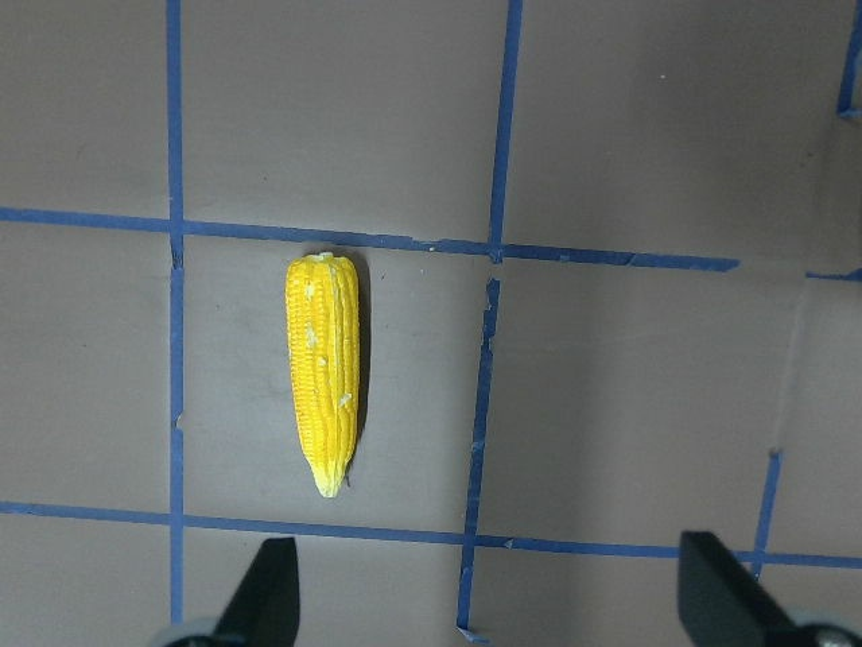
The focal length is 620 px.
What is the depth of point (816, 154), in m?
0.454
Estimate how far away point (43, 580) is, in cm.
51.9
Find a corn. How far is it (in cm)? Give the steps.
Location: (321, 286)
Edge pixels: (321, 254), (326, 496)
Apparent size = √((326 - 321)² + (496 - 254)²) = 242 px
Real size ≈ 18.2 cm
Distance from the camera = focal length × real size / apparent size = 620 × 18.2 / 242 = 46.6 cm
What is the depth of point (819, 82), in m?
0.445
